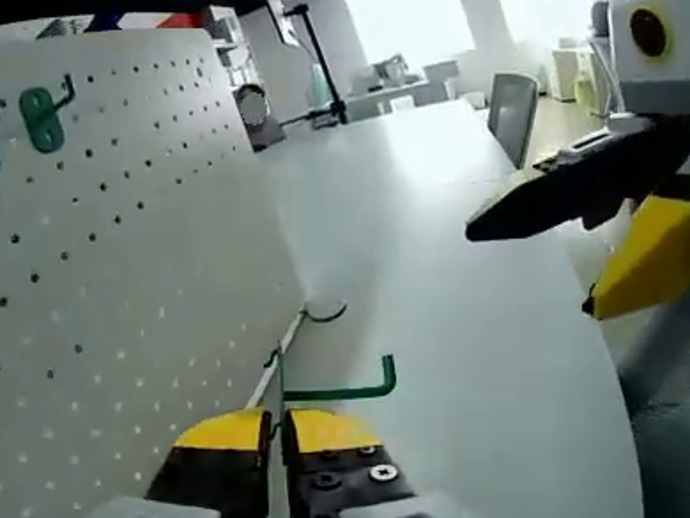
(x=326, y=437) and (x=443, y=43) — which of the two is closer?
(x=326, y=437)

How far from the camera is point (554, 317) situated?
351 mm

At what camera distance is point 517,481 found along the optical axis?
218 mm

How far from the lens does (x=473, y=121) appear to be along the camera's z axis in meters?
1.216

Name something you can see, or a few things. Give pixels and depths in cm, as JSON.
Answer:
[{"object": "pegboard", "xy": [16, 386], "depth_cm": 13.4}]

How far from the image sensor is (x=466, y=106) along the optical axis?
1.479 m

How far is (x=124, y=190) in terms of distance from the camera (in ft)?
0.742

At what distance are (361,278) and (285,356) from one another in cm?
16.5

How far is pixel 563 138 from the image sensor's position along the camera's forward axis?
3.083m

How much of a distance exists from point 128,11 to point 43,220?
424.5 cm

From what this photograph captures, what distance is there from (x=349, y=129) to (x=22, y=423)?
1774 millimetres

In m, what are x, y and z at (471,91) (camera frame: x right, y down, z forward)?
(1.967, -2.394, 4.929)

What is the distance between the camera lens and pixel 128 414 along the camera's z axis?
0.208m

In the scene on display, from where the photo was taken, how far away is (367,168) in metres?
1.024

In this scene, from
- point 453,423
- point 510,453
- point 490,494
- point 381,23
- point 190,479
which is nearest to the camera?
point 190,479

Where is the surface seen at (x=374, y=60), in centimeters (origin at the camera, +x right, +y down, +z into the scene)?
(52.2, -280.0, 484.3)

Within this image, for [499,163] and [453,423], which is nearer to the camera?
[453,423]

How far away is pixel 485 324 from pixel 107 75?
0.417m
